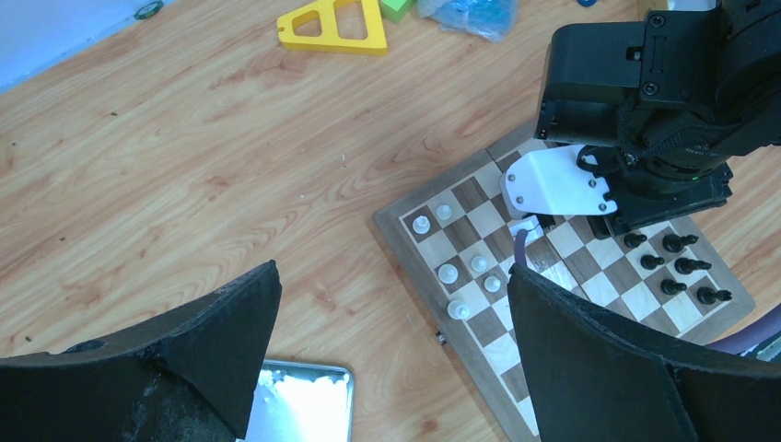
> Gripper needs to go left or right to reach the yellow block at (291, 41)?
left
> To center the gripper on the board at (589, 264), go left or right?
right
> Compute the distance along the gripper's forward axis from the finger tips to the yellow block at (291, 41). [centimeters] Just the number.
38.4
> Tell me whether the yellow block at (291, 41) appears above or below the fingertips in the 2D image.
above
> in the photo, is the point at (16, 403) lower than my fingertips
yes
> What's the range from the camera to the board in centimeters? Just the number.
40.9
